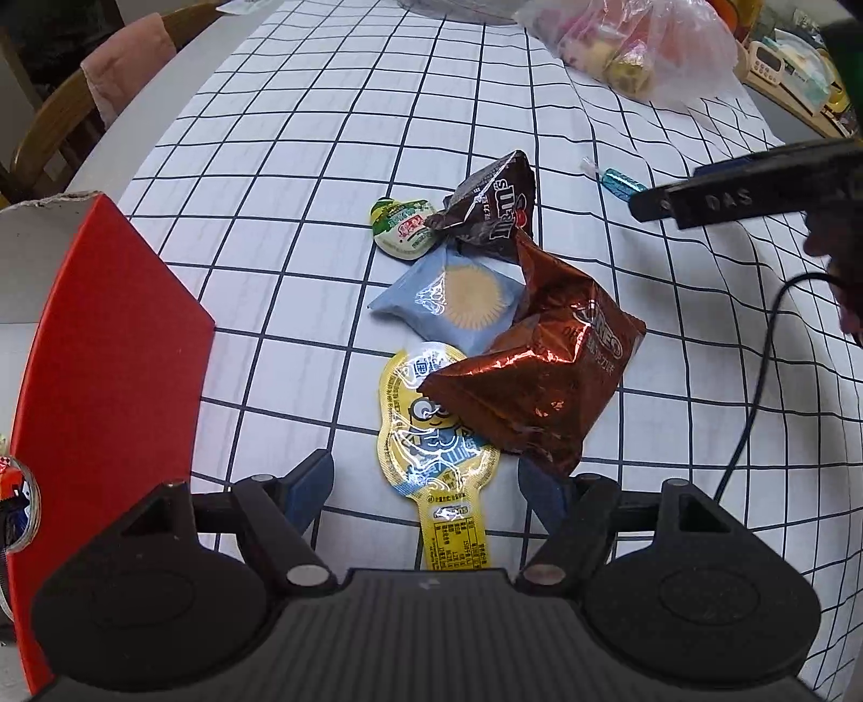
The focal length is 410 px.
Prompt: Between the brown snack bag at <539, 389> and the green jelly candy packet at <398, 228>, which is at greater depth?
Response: The green jelly candy packet

